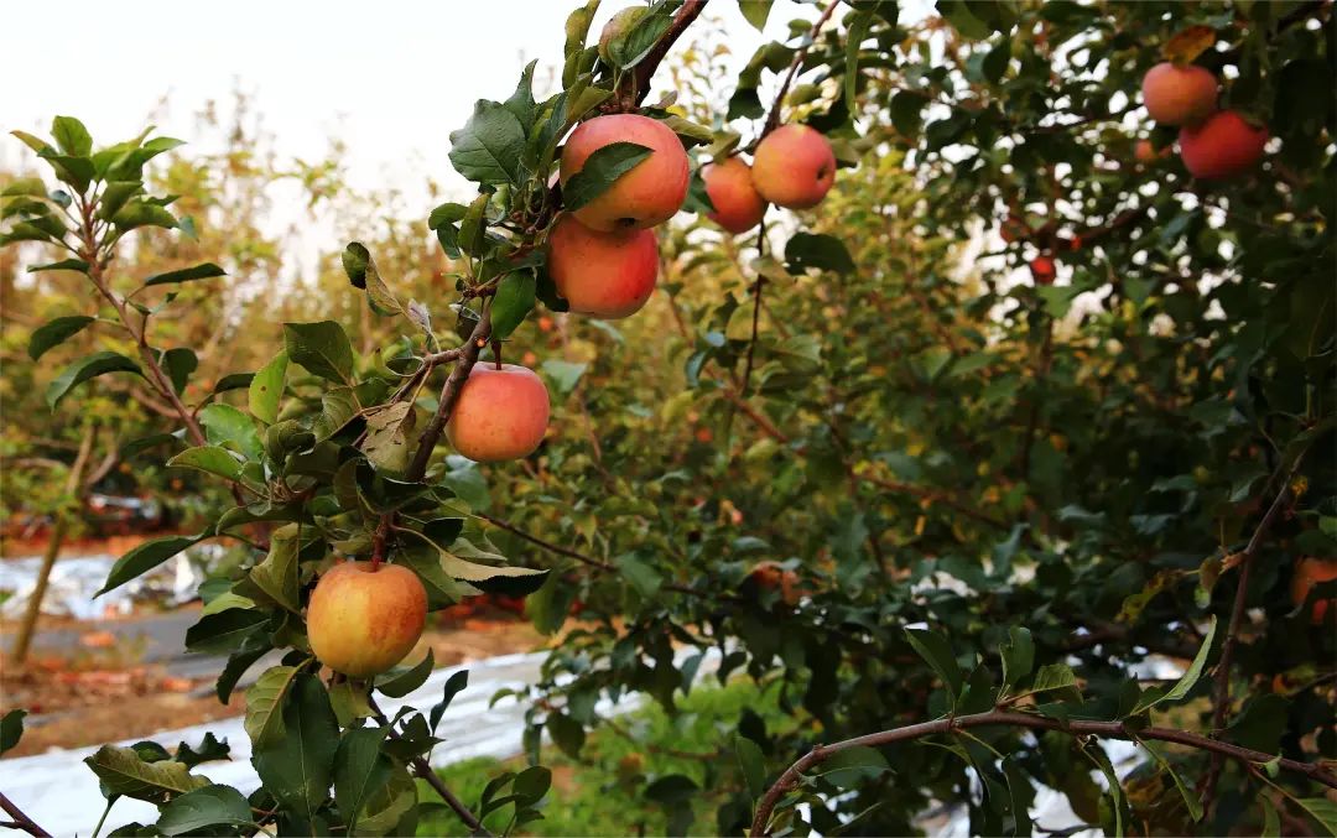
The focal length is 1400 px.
1. Actual length of the green leaf at <297, 743>, please. Use cm.
9.1 centimetres.
2. Can you tell me whether the apple at <634, 185> or the tree trunk at <53, 548> is closer to the camera?
The apple.
3. Distance, the tree branch at <1234, 631> to the green leaf at <297, 743> in cm?
69.0 centimetres.
4. Hey, how wide's the green leaf at <297, 743> in cm?
5.0 centimetres.
